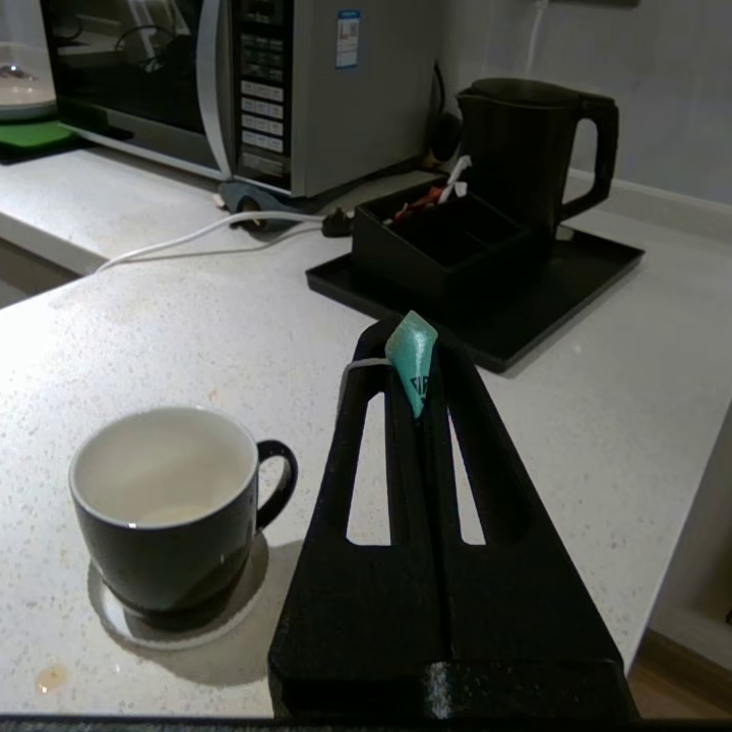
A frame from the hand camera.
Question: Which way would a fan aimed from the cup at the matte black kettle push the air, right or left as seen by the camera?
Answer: right

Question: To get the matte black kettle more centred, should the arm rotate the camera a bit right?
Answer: yes

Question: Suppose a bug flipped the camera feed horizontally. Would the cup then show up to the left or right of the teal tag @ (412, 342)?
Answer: right

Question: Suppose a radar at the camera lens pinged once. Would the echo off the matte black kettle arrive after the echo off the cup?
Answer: yes

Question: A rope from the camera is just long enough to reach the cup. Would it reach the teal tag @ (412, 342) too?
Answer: yes

